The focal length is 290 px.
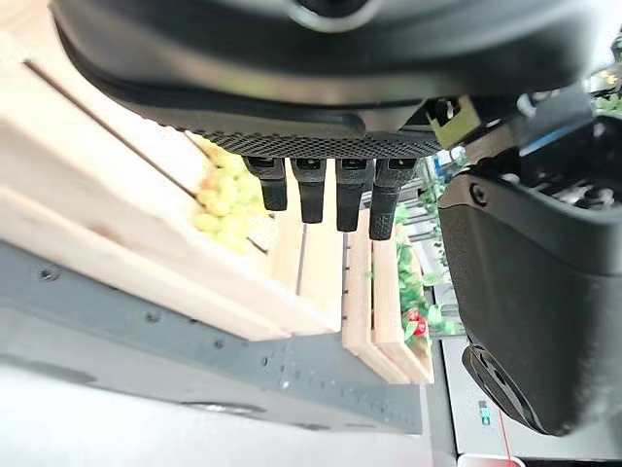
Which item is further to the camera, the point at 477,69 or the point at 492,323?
the point at 492,323

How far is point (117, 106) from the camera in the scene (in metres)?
0.268

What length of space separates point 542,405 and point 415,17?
9.9 centimetres

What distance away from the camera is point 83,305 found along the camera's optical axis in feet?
0.794

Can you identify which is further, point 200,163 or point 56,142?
point 200,163

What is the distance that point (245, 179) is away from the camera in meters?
0.367

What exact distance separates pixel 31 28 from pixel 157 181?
140 millimetres

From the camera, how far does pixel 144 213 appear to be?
18.1cm

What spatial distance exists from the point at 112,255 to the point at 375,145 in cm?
22.4

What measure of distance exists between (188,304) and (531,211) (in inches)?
11.62

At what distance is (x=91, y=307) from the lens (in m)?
0.247

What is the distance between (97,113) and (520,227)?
12.62 inches

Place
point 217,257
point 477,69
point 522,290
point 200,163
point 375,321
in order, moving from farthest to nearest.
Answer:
point 375,321 > point 200,163 > point 217,257 > point 522,290 > point 477,69

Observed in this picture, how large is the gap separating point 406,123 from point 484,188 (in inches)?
0.95

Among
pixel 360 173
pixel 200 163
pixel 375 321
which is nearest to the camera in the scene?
pixel 360 173

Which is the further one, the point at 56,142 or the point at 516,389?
the point at 56,142

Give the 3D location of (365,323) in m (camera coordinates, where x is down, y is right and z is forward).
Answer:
(0.170, 0.086, 0.618)

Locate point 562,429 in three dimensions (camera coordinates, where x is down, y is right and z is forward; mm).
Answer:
(51, 64, 79)

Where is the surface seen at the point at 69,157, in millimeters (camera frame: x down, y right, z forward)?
(-43, -130, 150)

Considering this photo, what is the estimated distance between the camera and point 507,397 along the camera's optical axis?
96mm

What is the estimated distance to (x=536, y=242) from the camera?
0.203 ft

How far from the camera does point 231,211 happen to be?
13.44 inches

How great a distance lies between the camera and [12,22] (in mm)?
206
